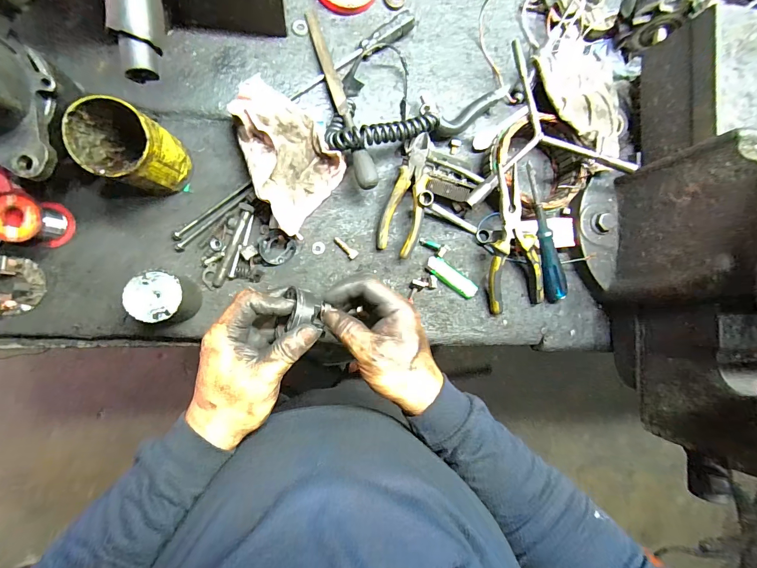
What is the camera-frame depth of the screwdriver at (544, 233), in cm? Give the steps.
Edge pixels: (530, 163), (550, 303)
Physical size parallel to the image plane ≈ 18.8 cm
Size in the image = sqrt((550 - 530)^2 + (303 - 163)^2) = 141 px
Focal length ≈ 350 px
Depth = focal length * physical size / size in the image = 350 * 18.8 / 141 = 46.7 cm
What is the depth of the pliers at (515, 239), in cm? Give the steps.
Edge pixels: (502, 173), (502, 313)
Physical size parallel to the image plane ≈ 18.5 cm
Size in the image = 313 - 173 = 140 px
Depth = focal length * physical size / size in the image = 350 * 18.5 / 140 = 46.2 cm
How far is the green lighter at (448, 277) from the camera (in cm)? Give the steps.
Edge pixels: (428, 259), (474, 295)
Physical size parallel to the image plane ≈ 8.4 cm
Size in the image = sqrt((474 - 428)^2 + (295 - 259)^2) = 58 px
Depth = focal length * physical size / size in the image = 350 * 8.4 / 58 = 50.7 cm
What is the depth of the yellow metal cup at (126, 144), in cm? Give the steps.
Edge pixels: (61, 123), (191, 162)
Physical size parallel to the image plane ≈ 14.9 cm
Size in the image = sqrt((191 - 61)^2 + (162 - 123)^2) = 136 px
Depth = focal length * physical size / size in the image = 350 * 14.9 / 136 = 38.3 cm
